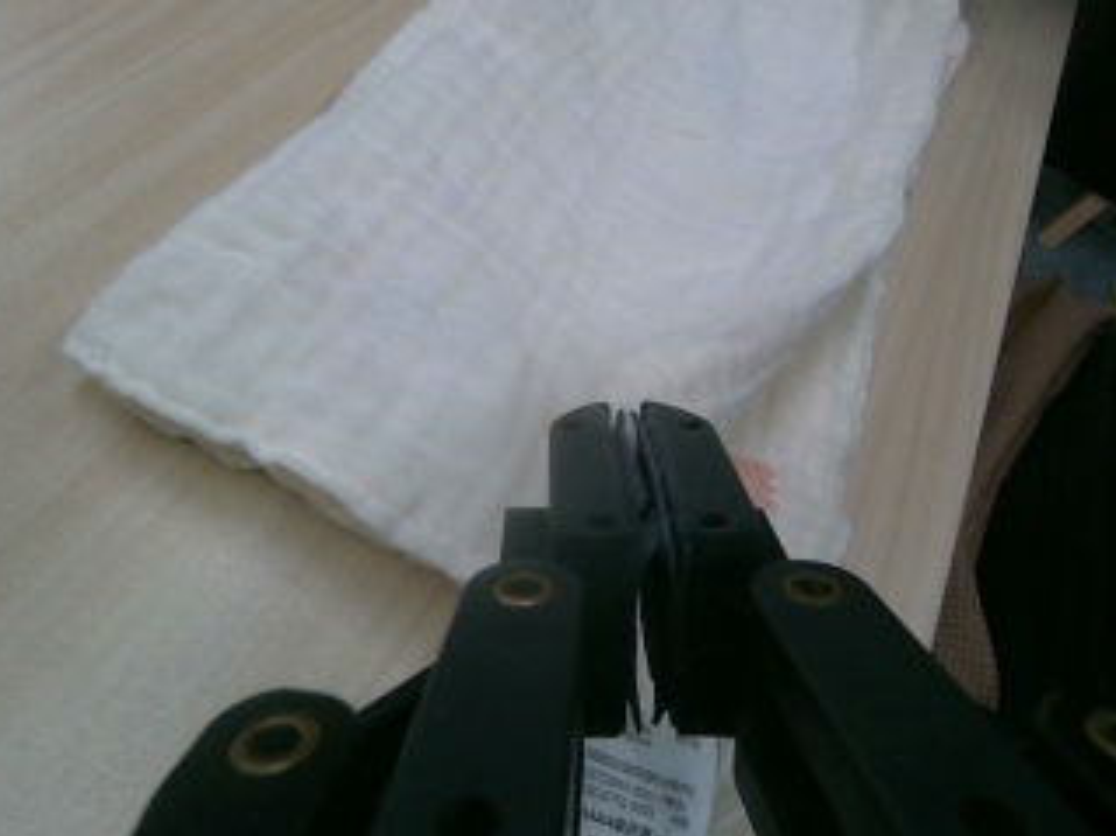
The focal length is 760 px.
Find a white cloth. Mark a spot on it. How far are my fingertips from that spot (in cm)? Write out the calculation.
Where the fingertips would meet: at (617, 470), depth ≈ 11.4 cm
White cloth: at (575, 218), depth ≈ 18.0 cm
Forward = object depth - fingertip depth = 18.0 - 11.4 = 6.6 cm
Right of the fingertips ≈ -0.4 cm
Down from the fingertips ≈ -5.5 cm
Distance = sqrt(forward^2 + right^2 + down^2) = sqrt(6.6^2 + (-0.4)^2 + (-5.5)^2) = 8.6 cm
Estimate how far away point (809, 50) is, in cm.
24.1
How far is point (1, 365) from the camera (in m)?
0.130
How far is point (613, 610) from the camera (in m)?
0.079
